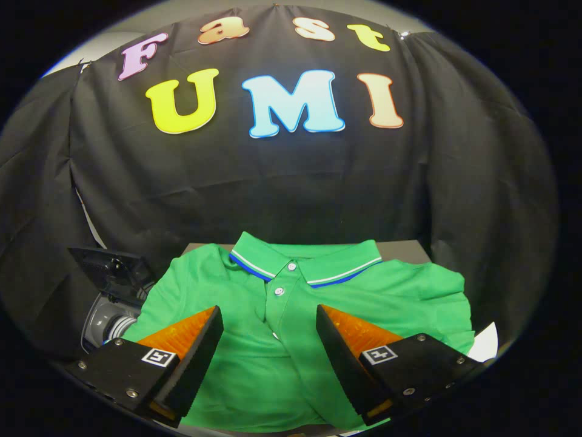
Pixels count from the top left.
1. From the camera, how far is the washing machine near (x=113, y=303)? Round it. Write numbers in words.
thirty-seven centimetres
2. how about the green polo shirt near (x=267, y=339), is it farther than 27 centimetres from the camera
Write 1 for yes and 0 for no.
0
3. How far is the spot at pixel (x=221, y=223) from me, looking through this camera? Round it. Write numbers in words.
eighty-three centimetres
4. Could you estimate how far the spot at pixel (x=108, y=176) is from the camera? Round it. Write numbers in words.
fifty-eight centimetres
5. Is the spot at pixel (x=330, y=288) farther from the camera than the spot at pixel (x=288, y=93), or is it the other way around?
the spot at pixel (x=288, y=93)
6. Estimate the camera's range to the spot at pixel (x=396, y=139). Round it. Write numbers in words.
sixty-six centimetres
